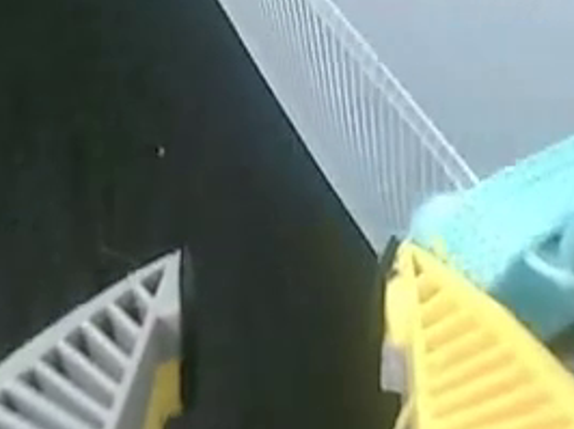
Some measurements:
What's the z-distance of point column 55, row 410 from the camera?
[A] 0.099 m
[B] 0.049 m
A
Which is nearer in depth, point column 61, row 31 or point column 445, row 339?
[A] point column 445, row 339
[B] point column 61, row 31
A
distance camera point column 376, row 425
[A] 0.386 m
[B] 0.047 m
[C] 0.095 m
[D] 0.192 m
D
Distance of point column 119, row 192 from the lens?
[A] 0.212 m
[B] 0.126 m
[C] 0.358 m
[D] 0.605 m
A
